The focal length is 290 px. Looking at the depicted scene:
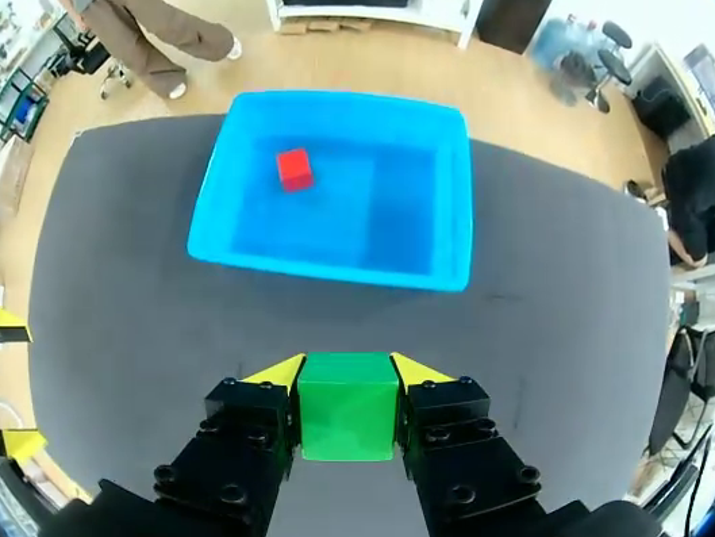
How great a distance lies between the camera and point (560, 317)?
27.0 centimetres

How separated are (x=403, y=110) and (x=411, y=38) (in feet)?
4.92

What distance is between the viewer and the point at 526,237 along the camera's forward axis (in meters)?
0.28

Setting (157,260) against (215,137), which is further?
(215,137)

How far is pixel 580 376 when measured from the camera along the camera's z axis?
25.7 centimetres

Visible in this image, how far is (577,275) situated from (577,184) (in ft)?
0.42

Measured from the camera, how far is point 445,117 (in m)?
0.23

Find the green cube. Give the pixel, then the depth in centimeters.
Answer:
(348,405), 8.5 centimeters

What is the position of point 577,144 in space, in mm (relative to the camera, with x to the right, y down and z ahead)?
(1206, -662, 1105)

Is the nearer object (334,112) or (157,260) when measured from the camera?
(334,112)

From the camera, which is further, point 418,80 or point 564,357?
point 418,80

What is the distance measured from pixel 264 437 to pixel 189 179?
1.088 feet

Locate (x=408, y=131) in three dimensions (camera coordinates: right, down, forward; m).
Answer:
(0.053, -0.139, 0.265)

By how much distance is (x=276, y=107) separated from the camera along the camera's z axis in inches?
9.44

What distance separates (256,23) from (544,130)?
1833 mm

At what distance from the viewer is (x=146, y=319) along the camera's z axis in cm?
26.1

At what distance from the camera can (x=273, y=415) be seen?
0.222 ft

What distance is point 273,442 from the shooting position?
6.2 centimetres
